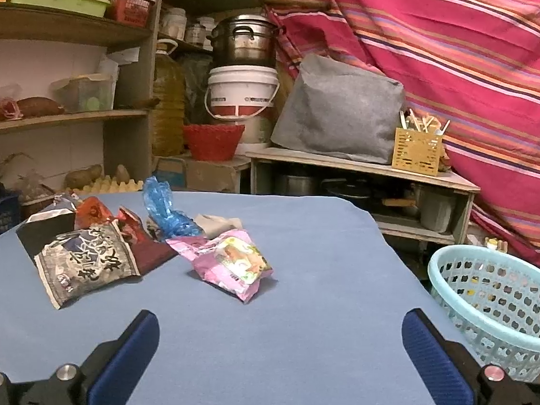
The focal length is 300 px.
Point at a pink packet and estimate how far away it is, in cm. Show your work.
Pixel: (229, 261)
Edges: (201, 277), (246, 232)
Size in pixels = √((246 − 201)² + (277 − 232)²) = 64 px
Real size ≈ 7.3 cm
Distance = focal length × real size / size in pixels = 300 × 7.3 / 64 = 34.2 cm
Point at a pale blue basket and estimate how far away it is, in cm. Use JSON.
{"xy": [516, 317], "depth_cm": 35.7}
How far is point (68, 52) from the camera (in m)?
0.700
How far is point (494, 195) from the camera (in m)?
1.035
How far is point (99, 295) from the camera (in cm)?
27.9
